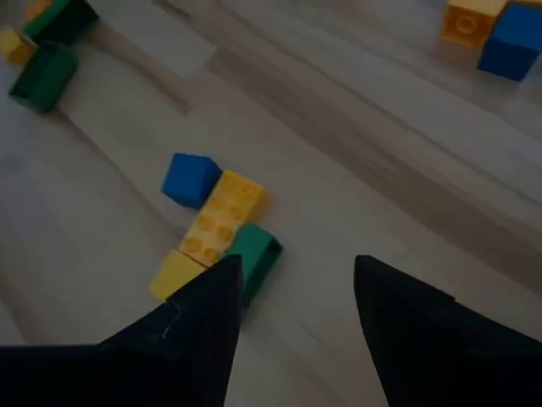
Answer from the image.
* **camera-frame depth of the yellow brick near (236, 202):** 9.6 inches
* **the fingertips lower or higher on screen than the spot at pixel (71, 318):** Higher
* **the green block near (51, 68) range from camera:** 13.1 inches
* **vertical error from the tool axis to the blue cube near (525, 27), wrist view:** 3.1 inches up
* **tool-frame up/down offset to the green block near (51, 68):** 2.2 inches up
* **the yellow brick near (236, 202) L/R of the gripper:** Left
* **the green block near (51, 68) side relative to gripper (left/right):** Left
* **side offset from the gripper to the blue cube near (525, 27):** 5.8 inches to the right
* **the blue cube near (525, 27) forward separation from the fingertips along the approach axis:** 5.9 inches
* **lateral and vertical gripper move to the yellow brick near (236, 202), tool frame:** 1.2 inches to the left / 1.1 inches down
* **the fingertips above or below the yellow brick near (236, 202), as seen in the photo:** Below
